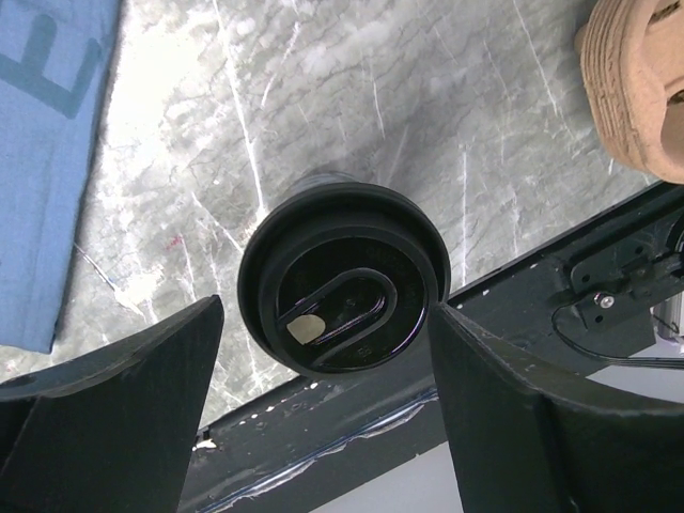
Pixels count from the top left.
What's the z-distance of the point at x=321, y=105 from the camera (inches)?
~9.2 in.
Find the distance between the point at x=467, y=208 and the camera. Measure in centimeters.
~27.0 cm.
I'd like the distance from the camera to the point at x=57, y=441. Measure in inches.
~2.5 in.
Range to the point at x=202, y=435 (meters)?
~0.321 m.
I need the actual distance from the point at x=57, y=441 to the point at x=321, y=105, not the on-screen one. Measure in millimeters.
~207 mm.
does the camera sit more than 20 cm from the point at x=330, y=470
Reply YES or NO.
YES.
